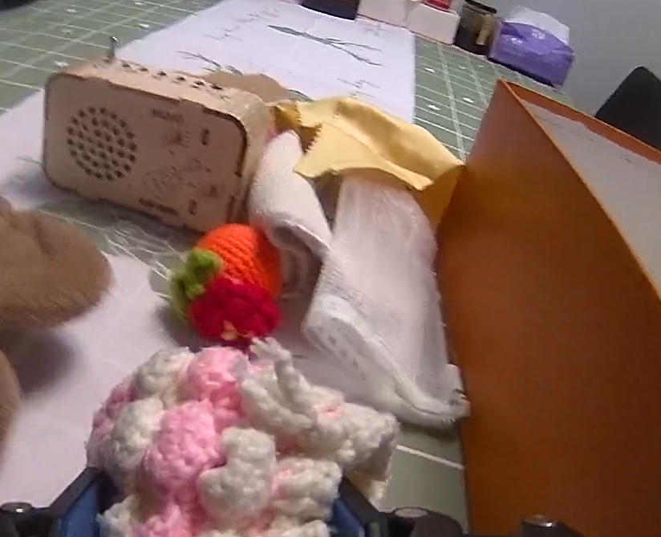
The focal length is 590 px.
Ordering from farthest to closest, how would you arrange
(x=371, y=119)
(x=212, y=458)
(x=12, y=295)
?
(x=371, y=119), (x=12, y=295), (x=212, y=458)

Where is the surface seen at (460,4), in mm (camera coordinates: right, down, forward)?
(270, -513, 1078)

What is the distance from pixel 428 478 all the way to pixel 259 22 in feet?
2.307

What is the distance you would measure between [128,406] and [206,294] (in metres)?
0.120

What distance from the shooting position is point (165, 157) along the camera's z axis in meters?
0.294

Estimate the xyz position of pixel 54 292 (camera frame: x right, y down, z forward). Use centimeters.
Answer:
(-9.5, 0.7, 19.3)

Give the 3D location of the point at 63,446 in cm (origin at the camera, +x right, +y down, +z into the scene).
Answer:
(-9.2, 6.1, 18.8)

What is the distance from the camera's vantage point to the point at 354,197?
29.2cm

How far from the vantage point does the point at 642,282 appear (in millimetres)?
162

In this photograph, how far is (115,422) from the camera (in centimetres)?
12.2

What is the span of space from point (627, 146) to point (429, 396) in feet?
0.713

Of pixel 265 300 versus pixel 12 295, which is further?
pixel 265 300

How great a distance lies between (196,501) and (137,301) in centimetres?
16.5

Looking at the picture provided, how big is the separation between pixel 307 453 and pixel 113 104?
0.226 m

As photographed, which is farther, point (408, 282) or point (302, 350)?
point (408, 282)

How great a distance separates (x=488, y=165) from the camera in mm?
317

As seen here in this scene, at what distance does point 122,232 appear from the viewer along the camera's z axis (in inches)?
11.79

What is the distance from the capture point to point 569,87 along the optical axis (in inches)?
44.73

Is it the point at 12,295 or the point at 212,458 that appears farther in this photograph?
the point at 12,295

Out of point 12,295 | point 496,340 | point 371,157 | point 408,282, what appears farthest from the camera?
point 371,157

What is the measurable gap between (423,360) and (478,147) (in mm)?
139

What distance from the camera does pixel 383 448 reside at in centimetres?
13.4

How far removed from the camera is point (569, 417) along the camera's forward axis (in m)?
0.181
